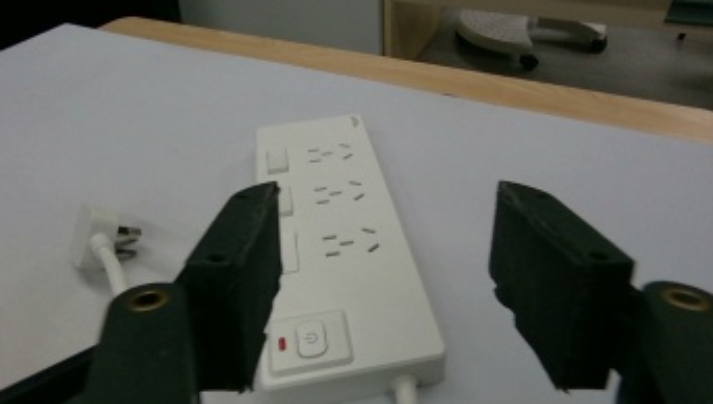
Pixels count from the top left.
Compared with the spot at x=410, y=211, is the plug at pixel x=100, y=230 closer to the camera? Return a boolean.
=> true
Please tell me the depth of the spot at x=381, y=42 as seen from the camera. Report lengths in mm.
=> 1549 millimetres
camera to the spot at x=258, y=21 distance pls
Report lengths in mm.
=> 1701 millimetres
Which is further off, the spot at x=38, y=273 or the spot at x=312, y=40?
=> the spot at x=312, y=40
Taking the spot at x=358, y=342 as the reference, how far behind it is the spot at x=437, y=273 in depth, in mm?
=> 58 millimetres
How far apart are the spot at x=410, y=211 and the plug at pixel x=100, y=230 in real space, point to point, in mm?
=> 194 millimetres
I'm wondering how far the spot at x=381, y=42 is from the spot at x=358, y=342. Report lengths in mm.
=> 1475 millimetres
